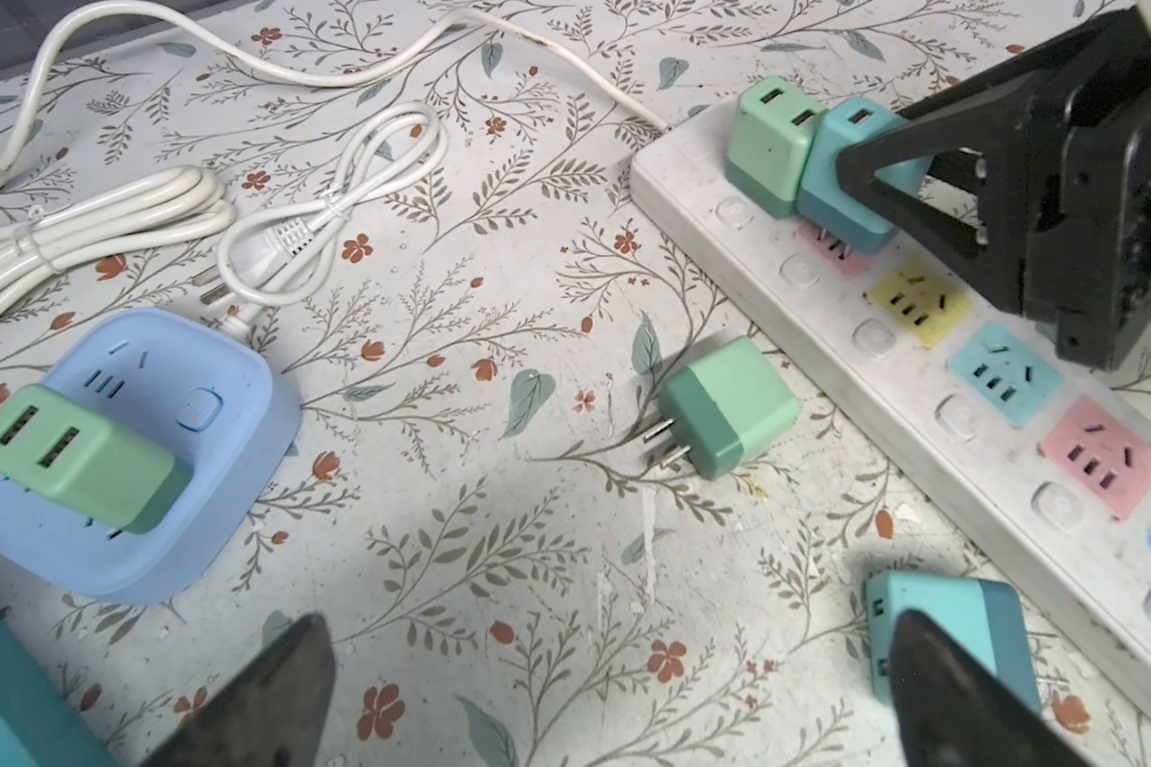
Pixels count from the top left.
> If I tell a helper to swap the teal cube plug located at (x=778, y=110) with the green plug located at (x=54, y=447), in which direction would they carry the green plug located at (x=54, y=447) across the image, right or left?
Right.
> If this image had been mistakenly mirrored left-to-right, on which side of the teal cube plug located at (x=778, y=110) would the green plug located at (x=54, y=447) appear, left or right?
Right.
